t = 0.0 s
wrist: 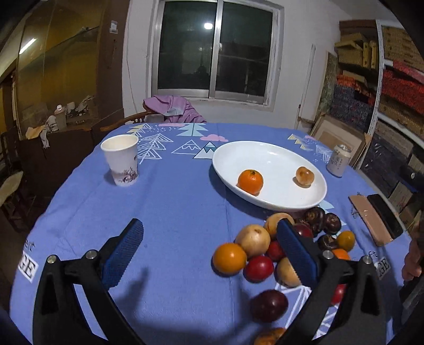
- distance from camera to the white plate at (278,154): 417 millimeters.
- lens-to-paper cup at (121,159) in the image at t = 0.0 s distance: 252 millimeters.
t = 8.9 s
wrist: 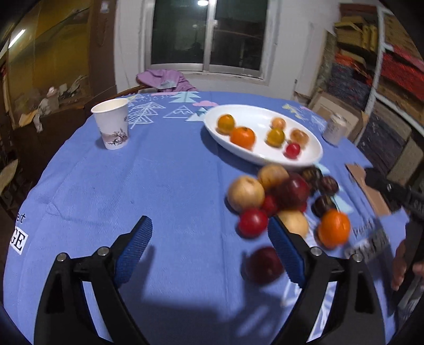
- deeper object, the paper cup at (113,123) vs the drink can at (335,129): The drink can.
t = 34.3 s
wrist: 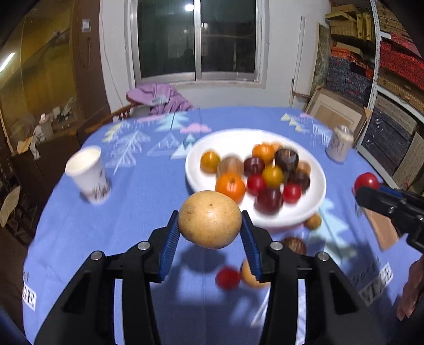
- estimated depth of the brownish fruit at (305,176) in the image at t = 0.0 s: 305 millimeters.
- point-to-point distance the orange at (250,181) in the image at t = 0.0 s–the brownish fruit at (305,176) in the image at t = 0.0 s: 141 millimeters.
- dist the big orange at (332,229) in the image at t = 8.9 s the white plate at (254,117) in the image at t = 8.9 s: 337 millimeters.
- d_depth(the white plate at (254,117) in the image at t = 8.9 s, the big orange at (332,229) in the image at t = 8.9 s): 255 millimeters.
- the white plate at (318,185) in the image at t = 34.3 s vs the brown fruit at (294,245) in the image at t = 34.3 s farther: The white plate.
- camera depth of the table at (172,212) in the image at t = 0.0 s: 247 millimeters.
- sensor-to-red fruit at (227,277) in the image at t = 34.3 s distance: 157 millimeters.
